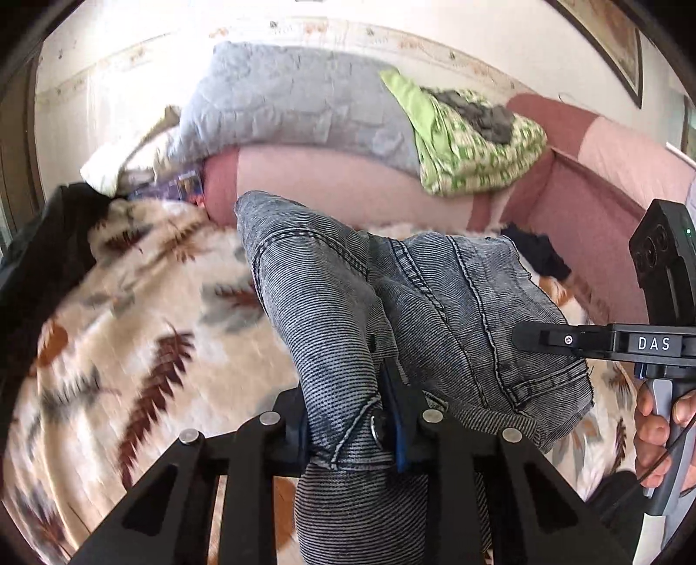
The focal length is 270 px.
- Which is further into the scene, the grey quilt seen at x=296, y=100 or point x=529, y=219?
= point x=529, y=219
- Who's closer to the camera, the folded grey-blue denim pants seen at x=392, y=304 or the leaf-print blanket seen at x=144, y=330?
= folded grey-blue denim pants
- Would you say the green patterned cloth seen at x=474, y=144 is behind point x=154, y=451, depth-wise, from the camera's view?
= yes
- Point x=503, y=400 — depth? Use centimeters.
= 12.6
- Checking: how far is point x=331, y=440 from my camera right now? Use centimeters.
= 7.6
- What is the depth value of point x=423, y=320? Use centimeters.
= 14.8
